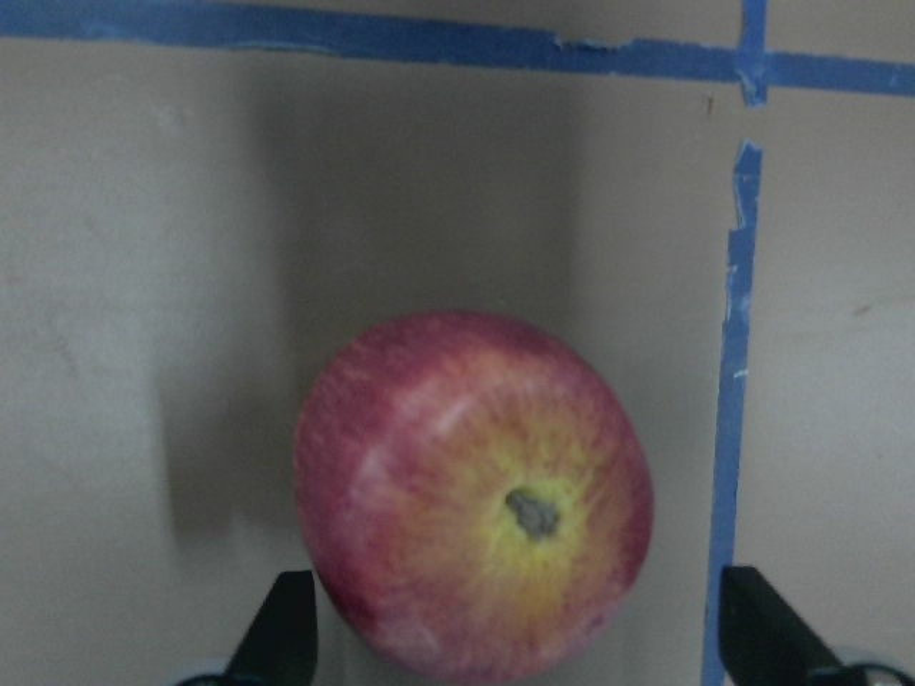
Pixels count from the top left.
The red apple is the target. How far do I shift sideways and vertically to align? Tell me briefly.

Slide 10 mm to the left and 36 mm up.

